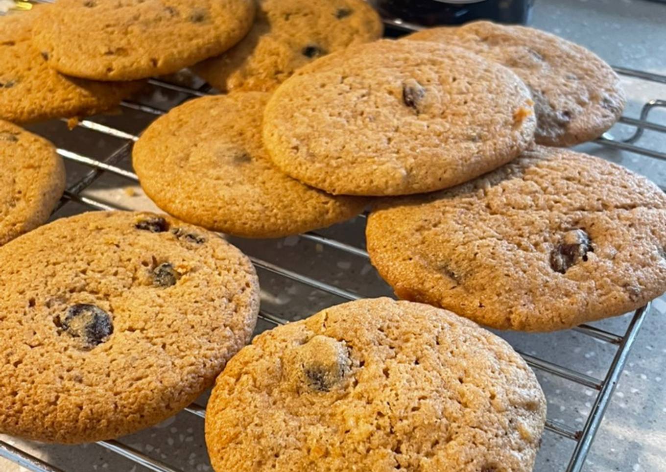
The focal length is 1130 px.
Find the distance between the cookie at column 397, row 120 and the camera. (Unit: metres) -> 0.305
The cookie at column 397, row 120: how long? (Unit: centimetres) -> 7.3
